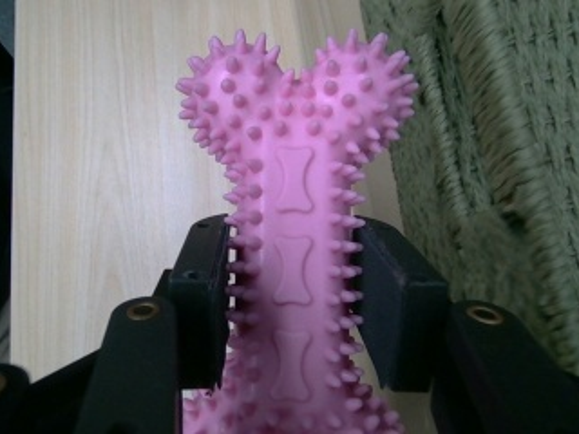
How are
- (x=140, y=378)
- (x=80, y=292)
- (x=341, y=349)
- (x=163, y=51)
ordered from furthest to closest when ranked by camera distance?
(x=163, y=51) > (x=80, y=292) > (x=341, y=349) > (x=140, y=378)

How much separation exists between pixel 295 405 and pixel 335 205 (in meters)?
0.04

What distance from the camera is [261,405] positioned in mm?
72

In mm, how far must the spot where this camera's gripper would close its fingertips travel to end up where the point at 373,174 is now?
135

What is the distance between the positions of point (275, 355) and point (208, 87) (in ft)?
0.17

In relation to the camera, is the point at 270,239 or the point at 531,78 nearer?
the point at 270,239

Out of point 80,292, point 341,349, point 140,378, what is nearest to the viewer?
point 140,378

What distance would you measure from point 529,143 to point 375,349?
0.237ft

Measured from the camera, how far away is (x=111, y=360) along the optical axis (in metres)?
0.05

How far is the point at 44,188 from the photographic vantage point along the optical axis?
0.809ft

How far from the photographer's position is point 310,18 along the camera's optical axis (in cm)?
25.7

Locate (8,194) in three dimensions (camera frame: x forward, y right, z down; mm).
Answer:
(320, -246, -20)

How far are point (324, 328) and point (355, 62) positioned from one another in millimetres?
50

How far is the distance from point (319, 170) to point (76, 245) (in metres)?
0.22

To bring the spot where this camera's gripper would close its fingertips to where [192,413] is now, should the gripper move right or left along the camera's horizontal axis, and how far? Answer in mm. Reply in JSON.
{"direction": "left", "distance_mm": 17}

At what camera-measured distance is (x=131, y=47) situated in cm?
26.3

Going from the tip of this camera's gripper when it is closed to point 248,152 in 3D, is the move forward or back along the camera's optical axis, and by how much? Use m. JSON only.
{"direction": "back", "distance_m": 0.036}

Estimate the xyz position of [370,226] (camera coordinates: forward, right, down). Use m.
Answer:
(0.088, 0.017, 0.002)

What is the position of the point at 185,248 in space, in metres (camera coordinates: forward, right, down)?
(0.078, -0.021, 0.006)

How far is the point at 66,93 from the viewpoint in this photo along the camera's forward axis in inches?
10.19

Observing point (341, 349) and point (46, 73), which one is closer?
point (341, 349)

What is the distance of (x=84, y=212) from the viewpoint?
0.795 ft

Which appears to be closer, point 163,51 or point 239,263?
point 239,263

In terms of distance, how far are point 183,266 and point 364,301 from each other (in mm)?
38

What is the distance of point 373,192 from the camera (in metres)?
0.23

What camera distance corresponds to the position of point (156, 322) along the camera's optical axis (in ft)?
0.20

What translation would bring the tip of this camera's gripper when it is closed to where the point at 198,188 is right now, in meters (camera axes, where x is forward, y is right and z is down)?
(0.128, -0.055, -0.024)
